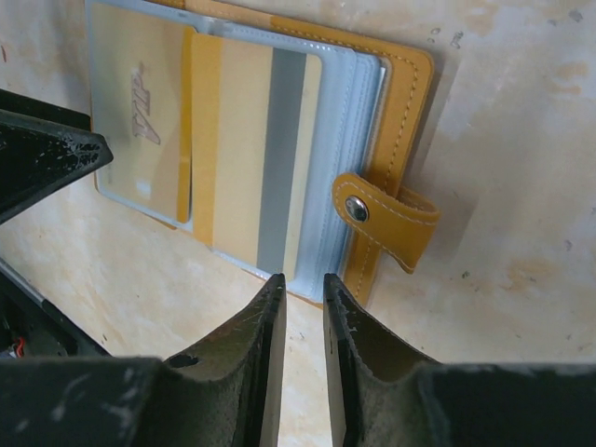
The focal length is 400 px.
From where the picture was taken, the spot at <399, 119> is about 12.0 cm away.
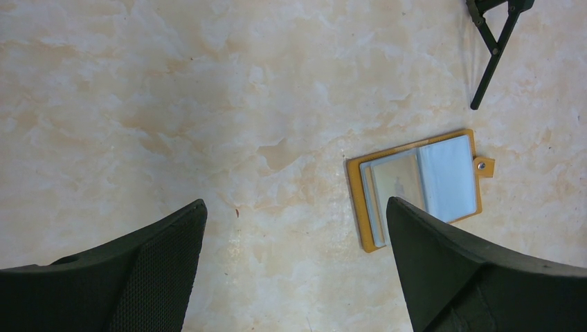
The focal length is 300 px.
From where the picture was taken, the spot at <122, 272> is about 7.7 cm away.
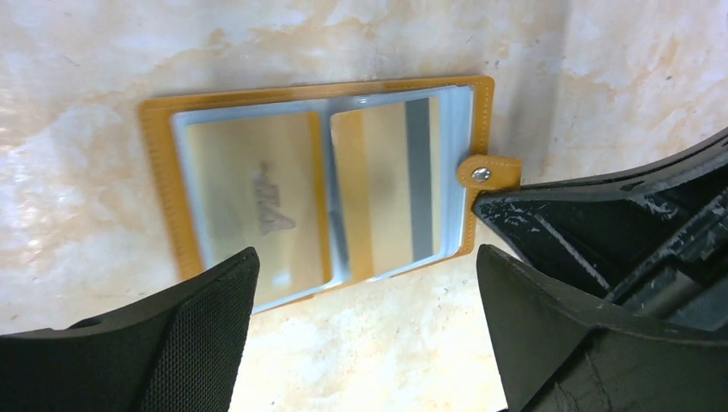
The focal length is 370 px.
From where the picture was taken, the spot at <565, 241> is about 17.5 cm away.
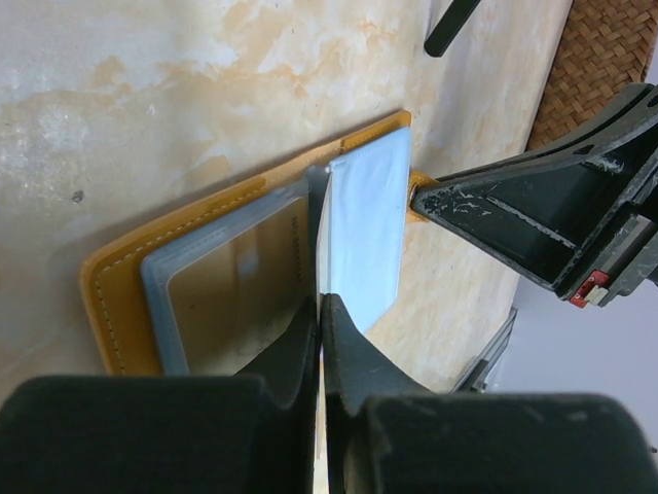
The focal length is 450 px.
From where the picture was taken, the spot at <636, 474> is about 3.0 cm away.
